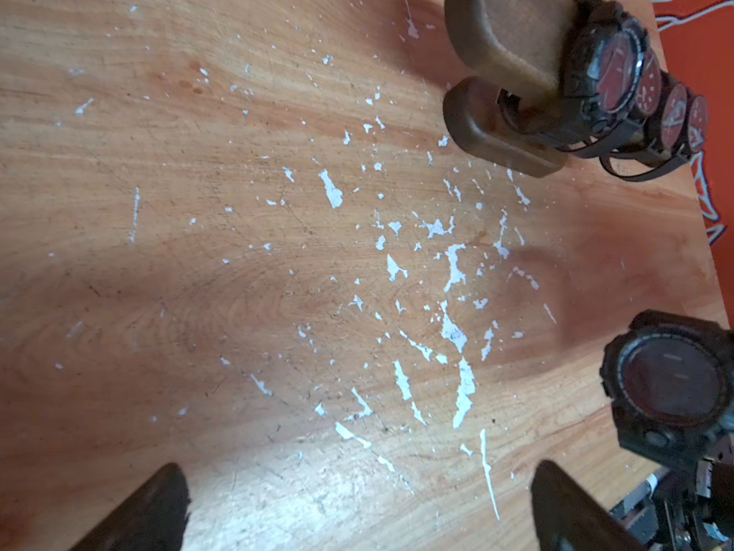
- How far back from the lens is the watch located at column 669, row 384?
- The watch located at column 669, row 384 appears at a camera distance of 187 millimetres.
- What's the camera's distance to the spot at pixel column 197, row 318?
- The range from the camera to the spot at pixel column 197, row 318 is 151 millimetres.
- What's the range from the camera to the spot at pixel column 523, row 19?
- The distance from the camera to the spot at pixel column 523, row 19 is 176 millimetres.
